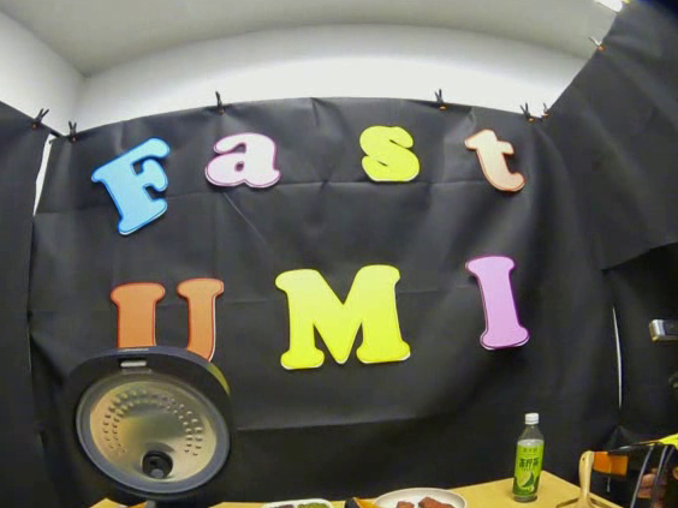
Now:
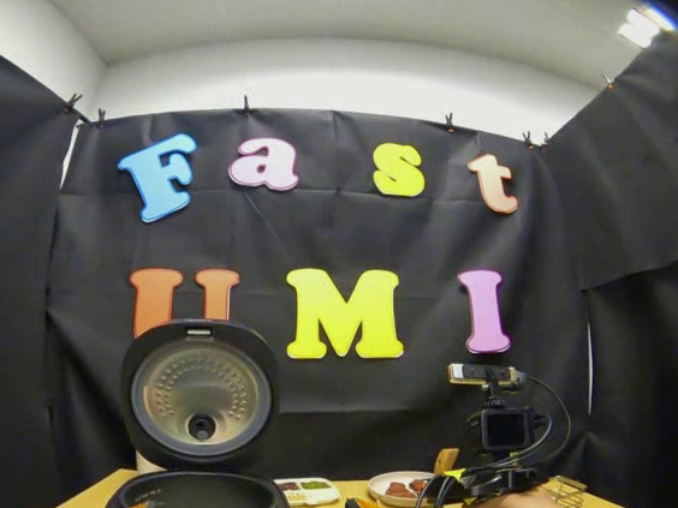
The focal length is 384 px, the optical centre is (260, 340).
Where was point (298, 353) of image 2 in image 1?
[294, 363]
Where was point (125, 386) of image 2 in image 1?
[72, 421]
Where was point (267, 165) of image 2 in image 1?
[245, 162]
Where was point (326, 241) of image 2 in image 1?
[316, 239]
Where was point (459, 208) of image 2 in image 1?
[461, 190]
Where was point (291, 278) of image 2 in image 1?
[281, 281]
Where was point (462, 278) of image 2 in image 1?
[470, 266]
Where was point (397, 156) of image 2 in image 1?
[386, 139]
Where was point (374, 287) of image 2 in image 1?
[373, 284]
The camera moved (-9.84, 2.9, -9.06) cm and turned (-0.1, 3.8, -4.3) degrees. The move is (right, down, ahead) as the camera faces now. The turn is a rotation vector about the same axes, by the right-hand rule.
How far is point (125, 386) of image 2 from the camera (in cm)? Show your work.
In image 1: (72, 421)
Lens distortion: too large to triangulate
Depth by eye: about 52.9 cm
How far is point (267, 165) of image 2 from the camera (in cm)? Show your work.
In image 1: (245, 162)
Lens distortion: too large to triangulate
Depth by eye: about 125.4 cm
